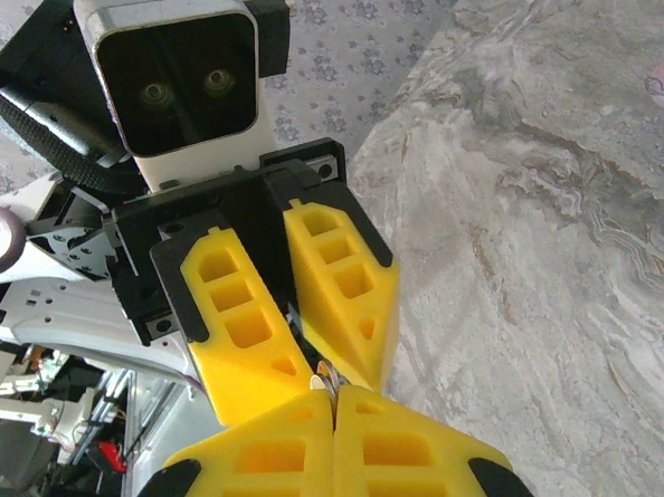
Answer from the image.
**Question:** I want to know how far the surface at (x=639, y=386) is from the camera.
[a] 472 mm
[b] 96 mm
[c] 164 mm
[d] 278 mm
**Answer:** [d]

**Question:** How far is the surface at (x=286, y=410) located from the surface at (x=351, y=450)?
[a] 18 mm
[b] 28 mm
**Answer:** [a]

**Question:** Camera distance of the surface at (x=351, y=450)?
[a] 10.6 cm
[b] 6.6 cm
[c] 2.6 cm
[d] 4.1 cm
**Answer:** [b]

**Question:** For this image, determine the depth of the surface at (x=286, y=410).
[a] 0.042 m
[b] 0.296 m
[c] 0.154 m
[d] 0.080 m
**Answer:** [d]

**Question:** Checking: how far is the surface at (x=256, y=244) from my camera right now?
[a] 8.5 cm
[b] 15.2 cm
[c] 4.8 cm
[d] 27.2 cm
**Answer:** [b]

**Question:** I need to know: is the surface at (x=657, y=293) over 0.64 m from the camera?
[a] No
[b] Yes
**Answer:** [a]

